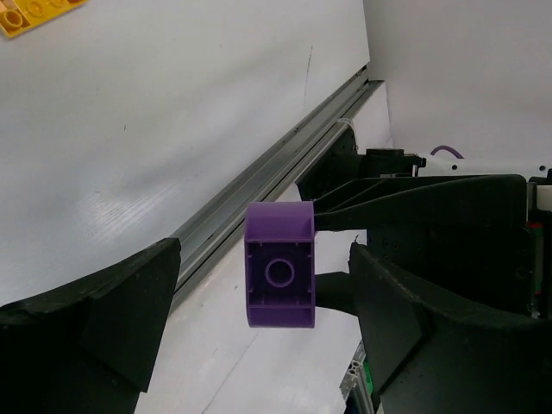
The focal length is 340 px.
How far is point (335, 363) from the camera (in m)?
0.710
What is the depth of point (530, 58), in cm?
57.6
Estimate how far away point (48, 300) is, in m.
0.079
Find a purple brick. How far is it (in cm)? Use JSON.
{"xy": [279, 228], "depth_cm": 15.7}
